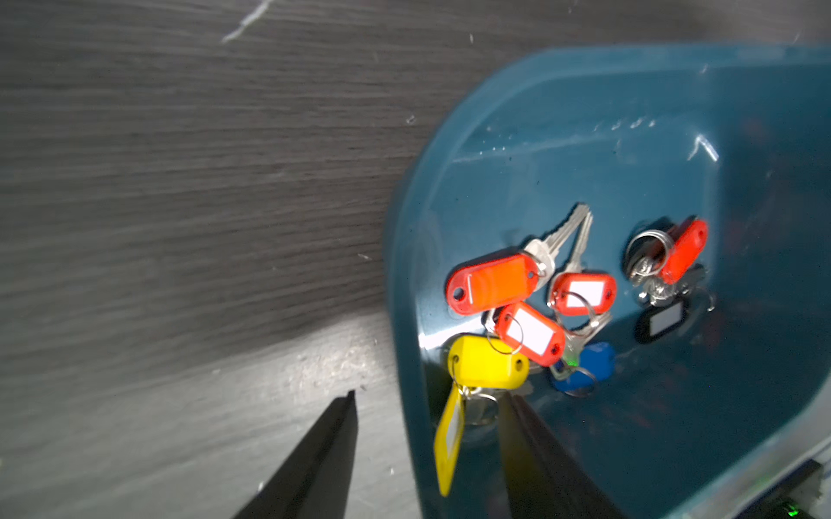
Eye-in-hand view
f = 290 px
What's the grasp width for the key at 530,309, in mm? 21 millimeters
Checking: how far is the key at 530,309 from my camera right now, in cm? 14.5 centimeters
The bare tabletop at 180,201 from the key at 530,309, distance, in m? 0.150 meters
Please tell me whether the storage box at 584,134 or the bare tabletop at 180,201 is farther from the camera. the storage box
